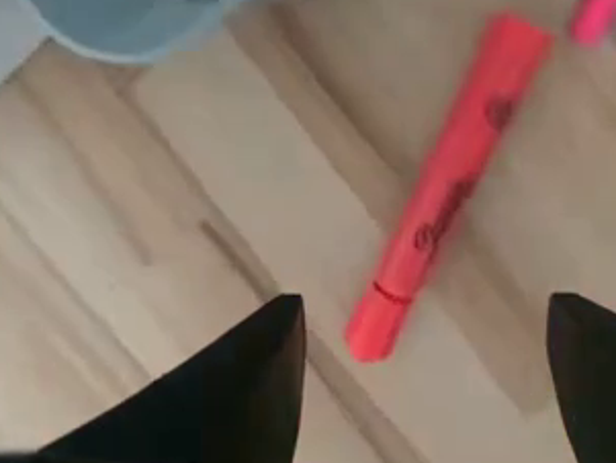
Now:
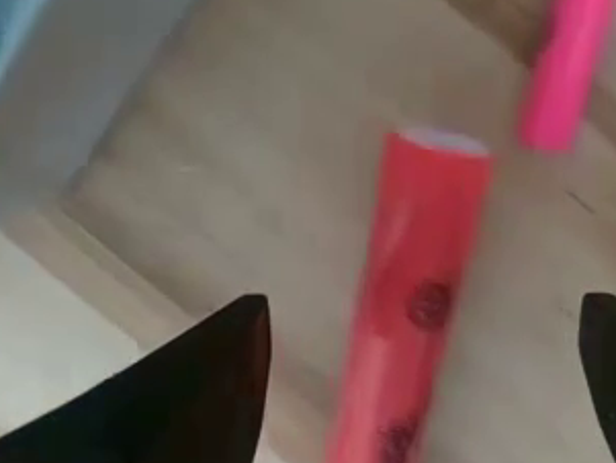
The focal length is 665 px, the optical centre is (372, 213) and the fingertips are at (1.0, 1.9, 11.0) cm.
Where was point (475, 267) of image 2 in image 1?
[524, 108]
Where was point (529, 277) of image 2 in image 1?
[552, 120]
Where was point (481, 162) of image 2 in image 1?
[550, 38]
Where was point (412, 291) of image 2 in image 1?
[490, 101]
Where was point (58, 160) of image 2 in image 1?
out of view
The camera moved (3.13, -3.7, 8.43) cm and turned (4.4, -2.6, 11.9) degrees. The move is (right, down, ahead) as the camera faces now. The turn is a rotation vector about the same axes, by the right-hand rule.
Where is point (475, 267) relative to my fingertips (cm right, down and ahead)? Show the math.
In image 1: (524, 108)
Lens distortion: small
Without the rotation = (524, 108) rotated by (-4.4, 2.6, -11.9) degrees = (534, 127)
Shift in y = 127 − 267 = -140 px
Pixels from centre = 127 − 213 = -86 px
Depth = (focal length × move down − pixels from centre × move ahead) / shift = (665 × (-3.7) − (-86) × 8.43) / (-140) = (-2460.5 − (-724.98)) / (-140) = -1735.52 / (-140) = 12.4 cm
Right of the camera = (x − centre x) × depth / focal length = (475 − 372) × 12.4 / 665 = 1.9 cm
Down from the camera = (y − centre y) × depth / focal length = (267 − 213) × 12.4 / 665 = 1.0 cm
Offset = (right, down, depth) − fingertips = (1.9, 1.0, 12.4) − (1.0, 1.9, 11.0) = (0.9, -0.9, 1.4) cm
Would the fingertips close on that exact spot? no
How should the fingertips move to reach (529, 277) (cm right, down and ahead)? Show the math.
In image 1: (552, 120)
Lens distortion: small
Without the rotation = (552, 120) rotated by (-4.4, 2.6, -11.9) degrees = (565, 132)
Shift in y = 132 − 277 = -145 px
Pixels from centre = 132 − 213 = -81 px
Depth = (focal length × move down − pixels from centre × move ahead) / shift = (665 × (-3.7) − (-81) × 8.43) / (-145) = (-2460.5 − (-682.83)) / (-145) = -1777.67 / (-145) = 12.3 cm
Right of the camera = (x − centre x) × depth / focal length = (529 − 372) × 12.3 / 665 = 2.9 cm
Down from the camera = (y − centre y) × depth / focal length = (277 − 213) × 12.3 / 665 = 1.2 cm
Offset = (right, down, depth) − fingertips = (2.9, 1.2, 12.3) − (1.0, 1.9, 11.0) = (1.9, -0.7, 1.3) cm
Would the fingertips close on that exact spot? no
